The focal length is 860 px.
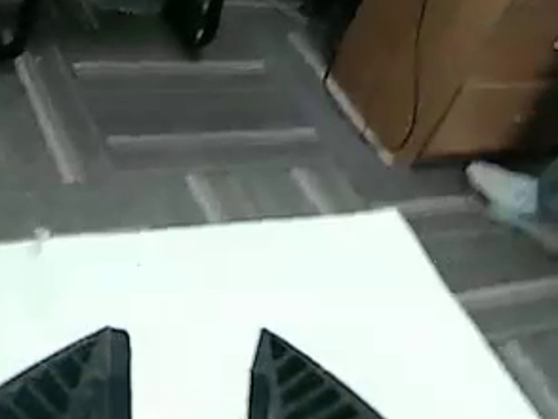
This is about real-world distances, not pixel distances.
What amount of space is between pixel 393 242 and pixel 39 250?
21.6 cm

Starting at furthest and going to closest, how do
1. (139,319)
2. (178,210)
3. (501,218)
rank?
(501,218) > (178,210) > (139,319)

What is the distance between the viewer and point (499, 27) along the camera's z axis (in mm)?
1661

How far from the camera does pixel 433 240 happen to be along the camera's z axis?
5.680 feet

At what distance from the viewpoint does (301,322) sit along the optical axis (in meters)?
0.454

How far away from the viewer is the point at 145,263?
44.4 cm

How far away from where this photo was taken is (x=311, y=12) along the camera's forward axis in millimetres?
2180

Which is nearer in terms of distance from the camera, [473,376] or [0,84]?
[473,376]

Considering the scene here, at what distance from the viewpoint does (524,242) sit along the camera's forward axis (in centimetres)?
183.5

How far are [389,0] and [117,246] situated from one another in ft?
4.954

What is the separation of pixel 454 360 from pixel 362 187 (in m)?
1.278

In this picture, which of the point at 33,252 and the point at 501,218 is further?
the point at 501,218

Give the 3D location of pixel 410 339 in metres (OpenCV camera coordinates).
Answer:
(0.071, 0.071, 0.478)

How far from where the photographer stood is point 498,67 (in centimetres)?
174.8

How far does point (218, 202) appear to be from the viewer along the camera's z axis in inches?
61.50

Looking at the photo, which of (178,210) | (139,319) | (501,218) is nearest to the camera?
(139,319)

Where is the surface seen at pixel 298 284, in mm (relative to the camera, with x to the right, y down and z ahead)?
(10, 41, 473)

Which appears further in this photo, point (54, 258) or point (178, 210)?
point (178, 210)

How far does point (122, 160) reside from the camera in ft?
5.082

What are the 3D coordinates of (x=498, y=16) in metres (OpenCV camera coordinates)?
(0.395, -0.352, 1.642)

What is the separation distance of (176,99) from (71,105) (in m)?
0.227

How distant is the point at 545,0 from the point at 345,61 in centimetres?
46.6

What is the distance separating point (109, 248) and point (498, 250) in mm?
1442
